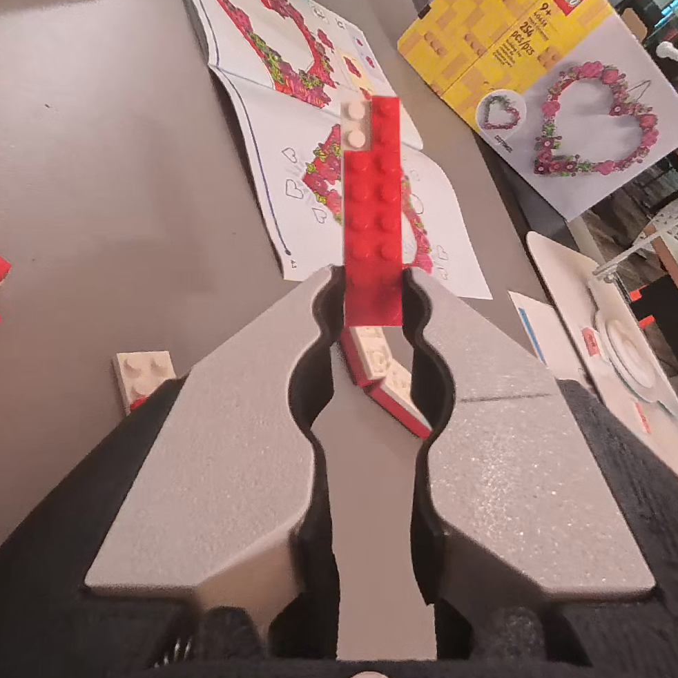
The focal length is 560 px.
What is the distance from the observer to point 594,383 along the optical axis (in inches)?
14.84

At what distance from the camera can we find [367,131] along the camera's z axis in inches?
6.02

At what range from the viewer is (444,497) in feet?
0.245

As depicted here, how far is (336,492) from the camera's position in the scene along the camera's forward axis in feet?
0.639

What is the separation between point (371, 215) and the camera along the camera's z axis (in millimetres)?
149

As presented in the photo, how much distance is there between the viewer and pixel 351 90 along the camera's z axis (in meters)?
0.360

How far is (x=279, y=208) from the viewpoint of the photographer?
251 millimetres

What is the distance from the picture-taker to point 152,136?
223 millimetres

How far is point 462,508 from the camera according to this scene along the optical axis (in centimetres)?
7.3
